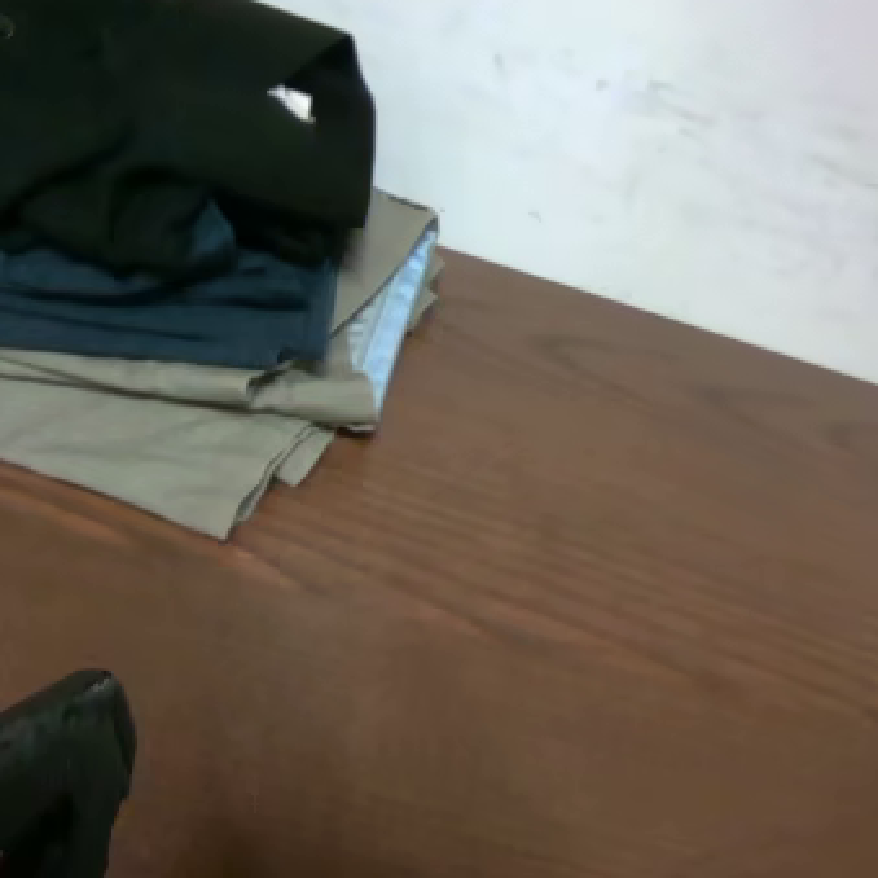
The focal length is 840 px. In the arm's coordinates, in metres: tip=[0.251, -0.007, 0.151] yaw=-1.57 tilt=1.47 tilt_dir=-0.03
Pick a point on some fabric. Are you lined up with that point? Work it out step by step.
Fabric: pixel (53, 104)
Going straight down, the gripper lands: below the image
Offset right in the image ~ -0.191 m
Offset up in the image ~ 0.300 m
Image right, in the arm's axes = (cos(yaw), sin(yaw)) = (cos(-1.57), sin(-1.57)) = (0.001, -1.000)
Image up, in the arm's axes = (-sin(yaw), cos(yaw)) = (1.000, 0.001)
Move = offset right * image right + offset up * image up = -0.191 * (0.001, -1.000) + 0.300 * (1.000, 0.001) = (0.300, 0.191) m
Target = tip + move = (0.251, -0.007) + (0.300, 0.191) = (0.551, 0.184) m
Distance to move = sqrt(0.300**2 + 0.191**2) = 0.356 m
Lined up (within 0.02 m)? 0.356 >= 0.02, so no
